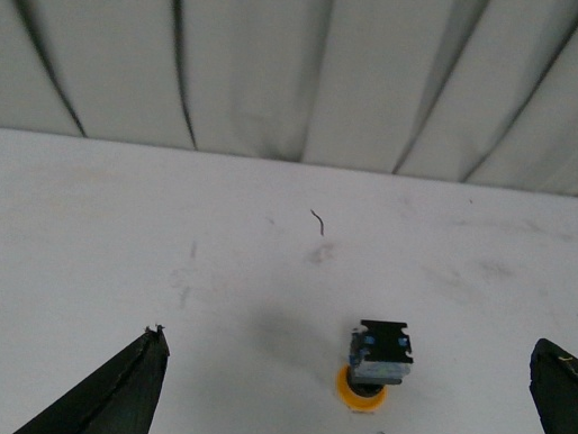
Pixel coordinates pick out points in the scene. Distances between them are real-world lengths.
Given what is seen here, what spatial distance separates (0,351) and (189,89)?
272 mm

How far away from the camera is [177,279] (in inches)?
15.34

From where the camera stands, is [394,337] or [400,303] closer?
[394,337]

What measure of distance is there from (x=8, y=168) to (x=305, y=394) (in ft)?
1.231

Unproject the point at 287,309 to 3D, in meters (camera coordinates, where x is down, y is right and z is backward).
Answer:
(0.079, -0.001, -0.379)

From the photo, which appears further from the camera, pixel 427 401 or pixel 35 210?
pixel 35 210

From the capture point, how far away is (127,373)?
81 mm

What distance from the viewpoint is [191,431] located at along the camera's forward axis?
30.2cm

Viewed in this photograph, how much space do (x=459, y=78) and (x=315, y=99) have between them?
0.425ft

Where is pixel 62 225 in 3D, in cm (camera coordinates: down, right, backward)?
(0.8, -21.0, -42.0)

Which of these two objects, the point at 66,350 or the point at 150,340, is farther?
the point at 66,350

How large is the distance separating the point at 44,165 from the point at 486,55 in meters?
0.436

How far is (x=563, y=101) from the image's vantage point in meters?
0.398

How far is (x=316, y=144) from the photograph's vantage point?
1.573 ft

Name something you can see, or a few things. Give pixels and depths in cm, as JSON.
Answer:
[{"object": "button", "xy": [377, 362], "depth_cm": 27.2}]

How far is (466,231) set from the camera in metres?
0.469

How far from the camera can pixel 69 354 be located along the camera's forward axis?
33.3cm

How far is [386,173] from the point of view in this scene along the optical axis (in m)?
0.509
